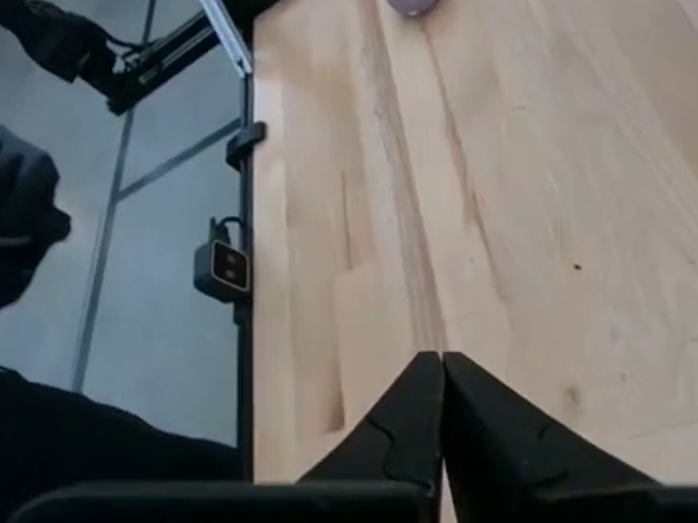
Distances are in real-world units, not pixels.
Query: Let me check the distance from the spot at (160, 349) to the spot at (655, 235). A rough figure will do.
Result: 194 centimeters.
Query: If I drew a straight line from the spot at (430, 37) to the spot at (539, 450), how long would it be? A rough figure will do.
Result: 54 centimeters.
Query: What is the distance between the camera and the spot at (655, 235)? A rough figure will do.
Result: 33 centimeters.
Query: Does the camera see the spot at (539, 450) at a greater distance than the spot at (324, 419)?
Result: Nope.
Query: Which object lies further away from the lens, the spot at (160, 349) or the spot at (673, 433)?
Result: The spot at (160, 349).
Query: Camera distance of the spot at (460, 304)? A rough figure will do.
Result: 39 centimeters.
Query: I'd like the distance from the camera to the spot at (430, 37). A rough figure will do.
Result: 54 centimeters.
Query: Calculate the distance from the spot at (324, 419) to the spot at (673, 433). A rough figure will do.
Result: 24 centimeters.
